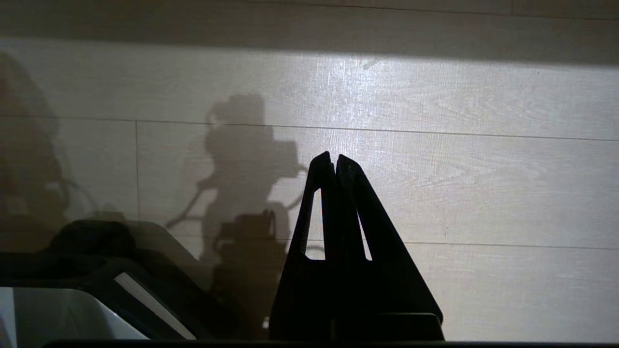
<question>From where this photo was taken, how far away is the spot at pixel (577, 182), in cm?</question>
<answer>56 cm or so.</answer>
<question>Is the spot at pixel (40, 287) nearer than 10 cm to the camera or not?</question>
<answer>No</answer>
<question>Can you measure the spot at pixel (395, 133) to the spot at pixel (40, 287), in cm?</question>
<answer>Roughly 51 cm in a straight line.</answer>
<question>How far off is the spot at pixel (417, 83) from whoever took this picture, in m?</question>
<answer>I'd say 0.52 m.</answer>
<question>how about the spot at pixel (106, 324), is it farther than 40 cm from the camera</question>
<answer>No</answer>
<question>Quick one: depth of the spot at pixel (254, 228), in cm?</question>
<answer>Its depth is about 56 cm.</answer>
